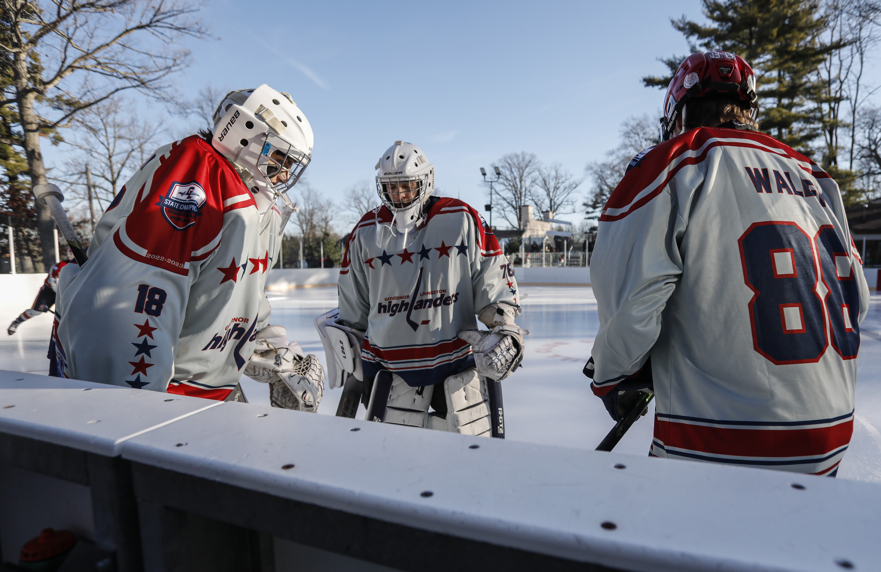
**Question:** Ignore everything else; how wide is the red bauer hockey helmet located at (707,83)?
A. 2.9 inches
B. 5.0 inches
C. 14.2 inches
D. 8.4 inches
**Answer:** D. 8.4 inches

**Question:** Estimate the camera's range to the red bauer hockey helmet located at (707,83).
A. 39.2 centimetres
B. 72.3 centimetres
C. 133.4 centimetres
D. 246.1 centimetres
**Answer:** C. 133.4 centimetres

